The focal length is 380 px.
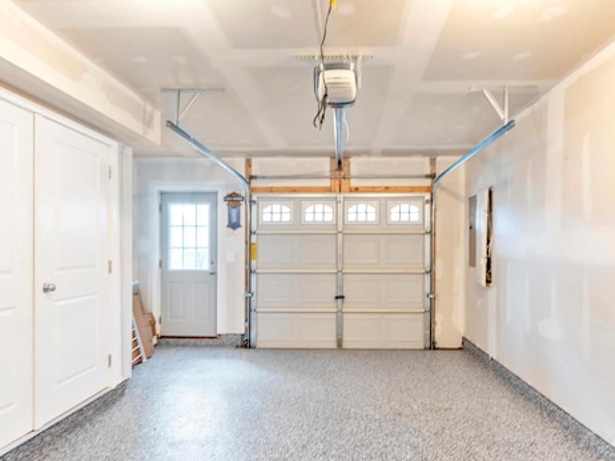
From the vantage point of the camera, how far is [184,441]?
2.44 m

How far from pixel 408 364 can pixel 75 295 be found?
3191mm

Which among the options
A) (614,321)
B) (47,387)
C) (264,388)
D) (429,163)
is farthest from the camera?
(429,163)

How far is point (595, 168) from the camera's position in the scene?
7.14 ft

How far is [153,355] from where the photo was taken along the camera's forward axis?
178 inches

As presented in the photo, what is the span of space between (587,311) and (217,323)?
13.3ft

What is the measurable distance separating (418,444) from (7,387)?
97.0 inches

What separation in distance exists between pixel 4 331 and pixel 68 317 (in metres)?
0.48

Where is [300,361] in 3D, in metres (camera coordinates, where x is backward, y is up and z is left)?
(-4.21, -1.49, 0.07)

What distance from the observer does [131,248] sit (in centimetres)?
350

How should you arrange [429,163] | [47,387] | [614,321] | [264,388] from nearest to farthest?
[614,321] < [47,387] < [264,388] < [429,163]

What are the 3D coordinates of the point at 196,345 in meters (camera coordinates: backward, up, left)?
(-4.88, -1.49, 1.41)

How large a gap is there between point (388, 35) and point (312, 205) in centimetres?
297

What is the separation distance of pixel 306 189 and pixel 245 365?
228cm

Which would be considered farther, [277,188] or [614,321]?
[277,188]

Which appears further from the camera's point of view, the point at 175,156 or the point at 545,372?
the point at 175,156

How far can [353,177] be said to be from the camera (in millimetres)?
4928

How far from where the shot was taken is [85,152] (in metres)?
2.92

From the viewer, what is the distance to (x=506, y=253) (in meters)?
3.41

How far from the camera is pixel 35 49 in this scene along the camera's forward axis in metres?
2.20

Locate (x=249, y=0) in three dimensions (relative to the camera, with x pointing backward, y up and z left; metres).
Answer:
(-1.86, 1.08, 0.26)

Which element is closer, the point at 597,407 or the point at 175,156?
the point at 597,407

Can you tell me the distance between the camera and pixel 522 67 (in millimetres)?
2410
